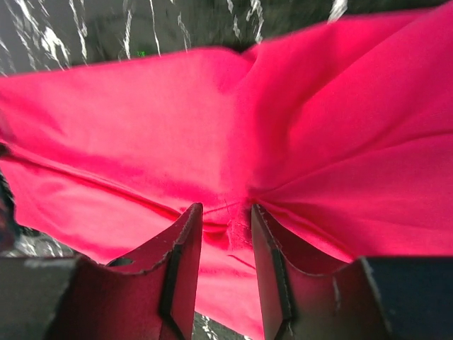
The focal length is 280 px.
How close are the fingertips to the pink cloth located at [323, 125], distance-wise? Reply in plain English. The distance separating the pink cloth from the fingertips is 0.065 metres.
